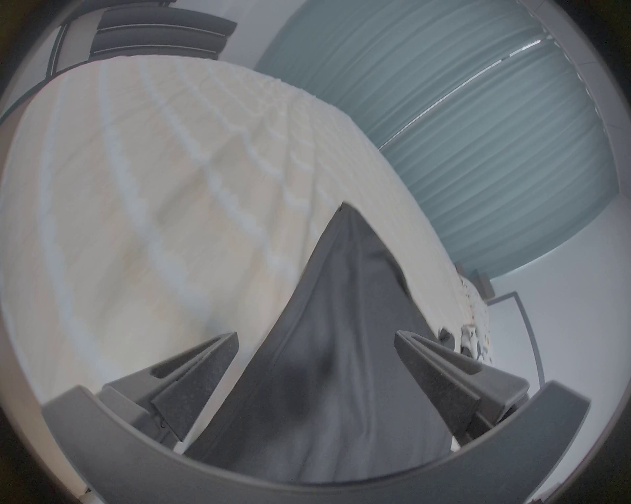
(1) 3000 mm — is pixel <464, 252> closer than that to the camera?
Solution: yes
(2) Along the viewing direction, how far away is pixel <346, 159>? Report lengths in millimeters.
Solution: approx. 426 mm
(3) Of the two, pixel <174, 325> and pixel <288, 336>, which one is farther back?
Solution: pixel <288, 336>
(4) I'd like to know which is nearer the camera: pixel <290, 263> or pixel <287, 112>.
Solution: pixel <290, 263>
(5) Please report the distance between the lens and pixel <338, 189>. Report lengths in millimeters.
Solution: approx. 300 mm
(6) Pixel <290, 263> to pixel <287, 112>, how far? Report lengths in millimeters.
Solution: approx. 358 mm
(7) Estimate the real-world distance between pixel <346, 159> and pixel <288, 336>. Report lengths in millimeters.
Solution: approx. 453 mm
